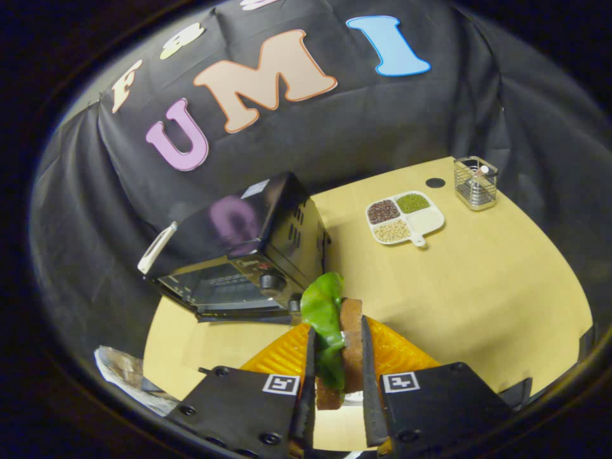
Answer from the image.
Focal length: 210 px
Depth of the point at (339, 343) from the viewer? (in cm) Answer in a sentence.
I'd say 10.6 cm.
Distance, the point at (339, 343) to the point at (333, 381)? (in cm) Tell me briefly.
Somewhere around 2.9 cm.
From the camera, how far is the point at (192, 220)? (in cm) Answer in a sentence.
I'd say 43.4 cm.
Does the gap between the lens and the point at (329, 206) exceed 30 cm? Reply YES or NO.
YES
For this image, determine the depth of the point at (461, 136). (in cm) Tell me briefly.
Somewhere near 49.3 cm.
Is the point at (332, 317) at a shallower depth than the point at (448, 206)? Reply YES or NO.
YES
is the camera less than 4.9 cm away from the point at (333, 381)
Reply YES or NO.
NO
